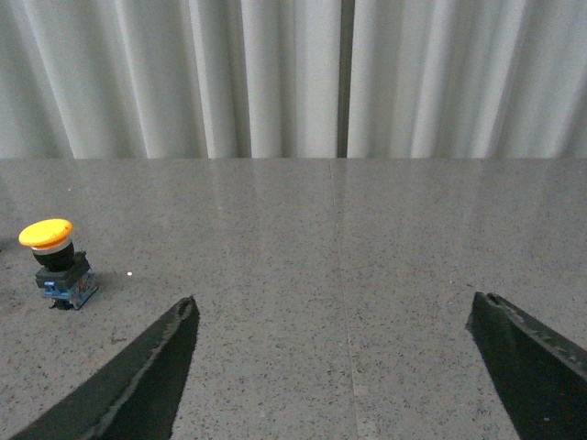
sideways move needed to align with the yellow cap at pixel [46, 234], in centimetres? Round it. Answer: 21 cm to the left
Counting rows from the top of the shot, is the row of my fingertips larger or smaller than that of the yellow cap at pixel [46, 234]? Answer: larger
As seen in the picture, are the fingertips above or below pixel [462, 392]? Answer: above
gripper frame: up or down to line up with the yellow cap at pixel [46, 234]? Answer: down
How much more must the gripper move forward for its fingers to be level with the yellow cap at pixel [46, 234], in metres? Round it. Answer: 0.18 m
